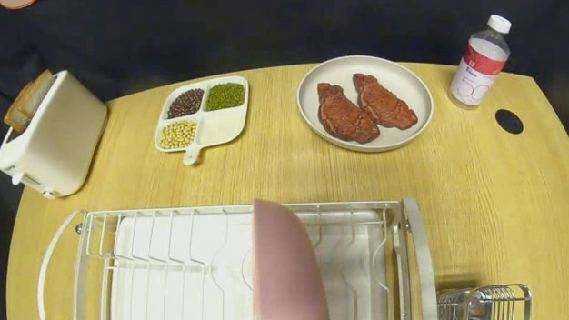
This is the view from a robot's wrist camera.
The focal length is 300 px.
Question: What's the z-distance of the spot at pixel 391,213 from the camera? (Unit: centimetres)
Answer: ~32.5 cm

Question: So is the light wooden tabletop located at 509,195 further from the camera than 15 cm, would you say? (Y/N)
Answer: Y

